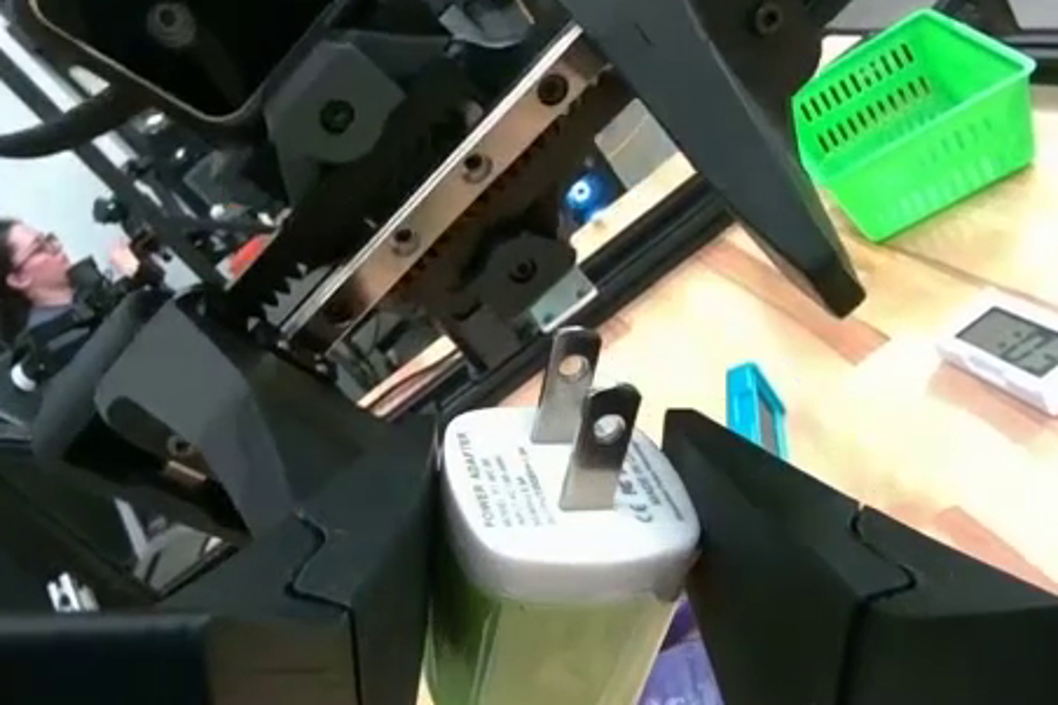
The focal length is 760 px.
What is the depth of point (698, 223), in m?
0.561
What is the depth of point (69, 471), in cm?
15.0
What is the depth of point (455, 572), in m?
0.090
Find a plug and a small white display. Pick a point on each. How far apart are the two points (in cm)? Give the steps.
Plug: at (572, 521), depth ≈ 8.9 cm
Small white display: at (1028, 350), depth ≈ 29.9 cm
Difference across the image ≈ 20.4 cm
Depth difference = 29.9 − 8.9 = 21.0 cm
Distance = √(difference across the image² + depth difference²) = √(20.4² + 21.0²) = 29.3 cm
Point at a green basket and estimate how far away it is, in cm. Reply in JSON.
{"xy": [939, 85], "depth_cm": 49.2}
